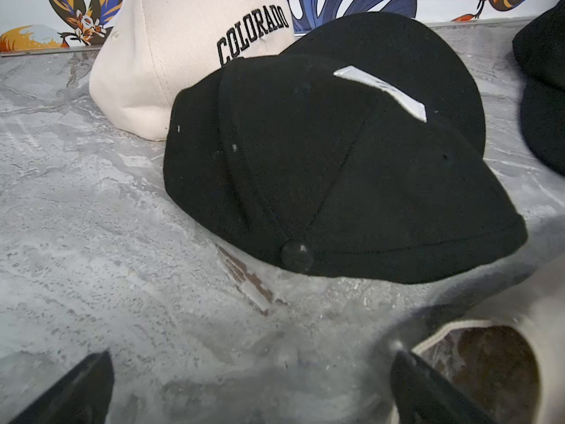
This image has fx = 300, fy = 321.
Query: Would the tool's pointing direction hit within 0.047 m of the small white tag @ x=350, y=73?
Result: no
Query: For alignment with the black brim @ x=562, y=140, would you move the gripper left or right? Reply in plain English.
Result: With the gripper as reference, the black brim @ x=562, y=140 sits to the right.
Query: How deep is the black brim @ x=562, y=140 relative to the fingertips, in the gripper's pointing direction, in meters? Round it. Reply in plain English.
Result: Along the gripper's pointing direction, the black brim @ x=562, y=140 lies ahead of the fingertips by 0.16 m.
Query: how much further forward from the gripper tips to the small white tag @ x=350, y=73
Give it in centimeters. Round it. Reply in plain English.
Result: Looking down the gripper's axis, the fingertips are behind the small white tag @ x=350, y=73 by 10 cm.
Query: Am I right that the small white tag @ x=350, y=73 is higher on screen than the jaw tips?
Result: Yes.
